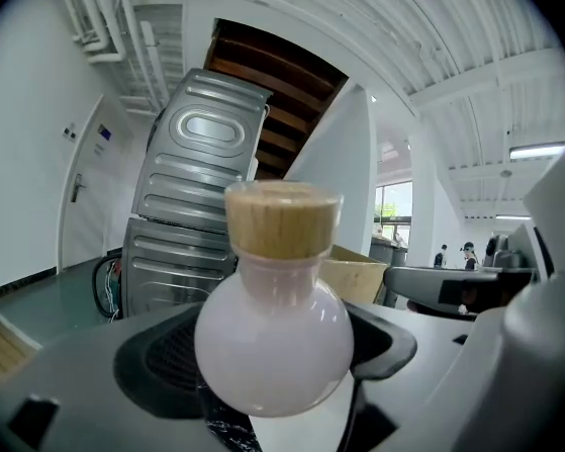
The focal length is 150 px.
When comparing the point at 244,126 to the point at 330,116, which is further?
the point at 330,116

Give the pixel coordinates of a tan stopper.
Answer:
(283, 220)

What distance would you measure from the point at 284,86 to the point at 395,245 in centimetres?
186.5

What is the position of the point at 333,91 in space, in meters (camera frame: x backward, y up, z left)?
(-1.226, 1.358, -0.531)

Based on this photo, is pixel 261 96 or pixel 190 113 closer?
pixel 190 113

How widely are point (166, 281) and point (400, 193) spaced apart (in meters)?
6.760

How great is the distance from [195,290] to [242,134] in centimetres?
75.6

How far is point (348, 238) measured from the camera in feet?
3.559

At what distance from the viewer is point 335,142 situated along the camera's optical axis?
54.44 inches

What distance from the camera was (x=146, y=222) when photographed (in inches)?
19.37

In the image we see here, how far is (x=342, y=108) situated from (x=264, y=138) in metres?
0.907

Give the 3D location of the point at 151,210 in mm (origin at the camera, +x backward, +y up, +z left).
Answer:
(-500, 64, 536)

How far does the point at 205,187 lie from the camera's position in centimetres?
59.7

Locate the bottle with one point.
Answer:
(272, 345)

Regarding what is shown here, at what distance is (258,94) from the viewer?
2.216 feet

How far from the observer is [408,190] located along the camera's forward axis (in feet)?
15.418

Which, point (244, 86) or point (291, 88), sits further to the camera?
point (291, 88)

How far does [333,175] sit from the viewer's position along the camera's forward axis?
1349mm

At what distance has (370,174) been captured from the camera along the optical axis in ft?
3.277
